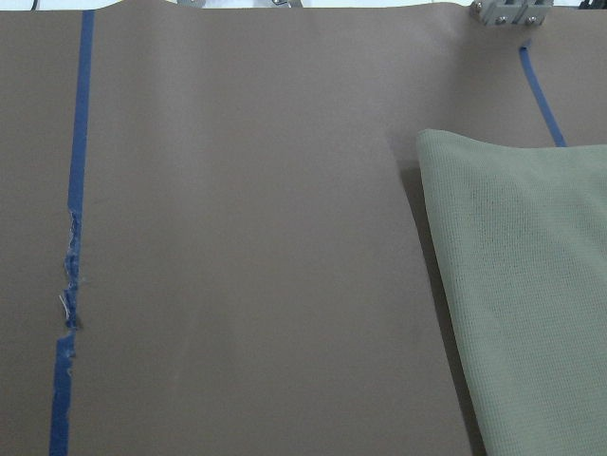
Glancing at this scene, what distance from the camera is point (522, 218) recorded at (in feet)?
1.14

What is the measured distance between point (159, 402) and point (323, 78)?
283mm

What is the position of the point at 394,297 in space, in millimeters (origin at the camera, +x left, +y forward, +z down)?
(-62, 306, 47)

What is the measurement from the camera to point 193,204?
31.8cm

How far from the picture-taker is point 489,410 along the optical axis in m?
0.27

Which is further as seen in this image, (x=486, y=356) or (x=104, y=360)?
(x=486, y=356)

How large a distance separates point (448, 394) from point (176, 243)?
0.674ft

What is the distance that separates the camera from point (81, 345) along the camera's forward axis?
10.63 inches

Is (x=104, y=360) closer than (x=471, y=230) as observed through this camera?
Yes

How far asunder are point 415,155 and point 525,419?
20.5 cm

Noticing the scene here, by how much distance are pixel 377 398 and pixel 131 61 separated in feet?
1.06

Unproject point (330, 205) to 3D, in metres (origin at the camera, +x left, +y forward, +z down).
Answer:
(-0.020, 0.331, -0.019)

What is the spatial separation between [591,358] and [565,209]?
0.12 m

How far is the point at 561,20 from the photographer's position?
453mm

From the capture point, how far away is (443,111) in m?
0.38

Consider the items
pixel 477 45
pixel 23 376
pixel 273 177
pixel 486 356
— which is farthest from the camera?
pixel 477 45

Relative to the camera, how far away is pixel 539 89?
0.41 meters

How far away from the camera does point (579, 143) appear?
0.39 meters

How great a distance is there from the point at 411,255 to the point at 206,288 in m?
0.15

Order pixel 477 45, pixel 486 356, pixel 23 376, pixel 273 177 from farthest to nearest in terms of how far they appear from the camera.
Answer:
pixel 477 45 > pixel 273 177 > pixel 486 356 > pixel 23 376

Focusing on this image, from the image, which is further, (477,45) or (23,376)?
(477,45)

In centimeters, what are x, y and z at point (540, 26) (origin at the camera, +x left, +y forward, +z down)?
(-23.9, 44.5, -20.7)

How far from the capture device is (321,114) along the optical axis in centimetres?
36.6
